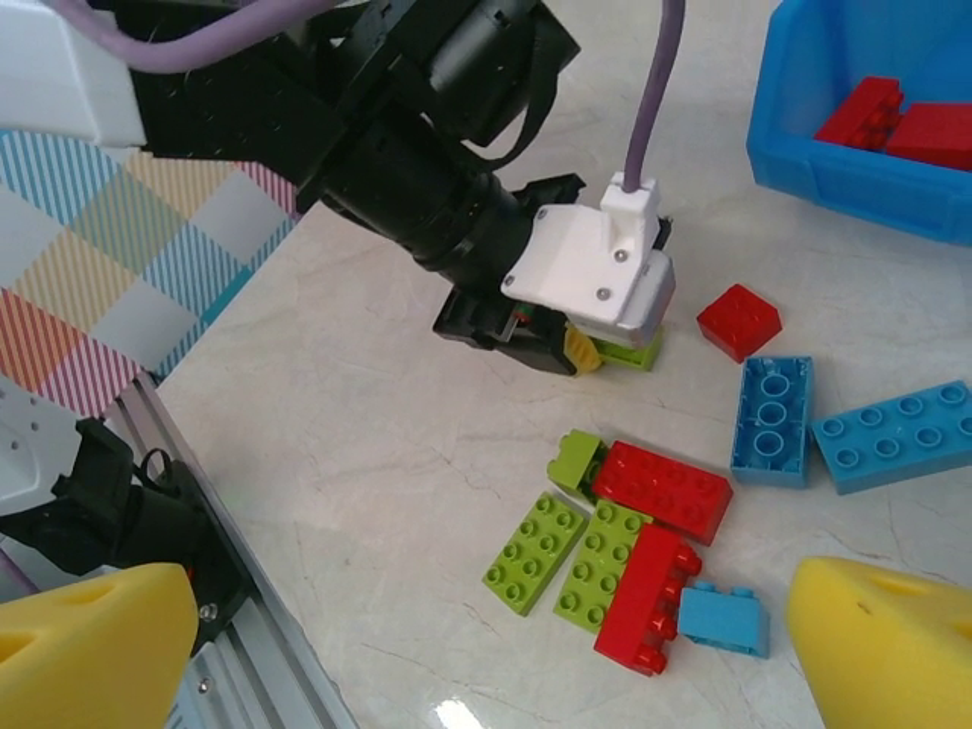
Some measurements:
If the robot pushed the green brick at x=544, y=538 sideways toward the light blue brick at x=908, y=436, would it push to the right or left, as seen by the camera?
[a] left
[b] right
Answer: b
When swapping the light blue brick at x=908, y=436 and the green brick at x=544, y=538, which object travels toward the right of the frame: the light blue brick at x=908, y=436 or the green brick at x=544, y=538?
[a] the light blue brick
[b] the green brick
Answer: b
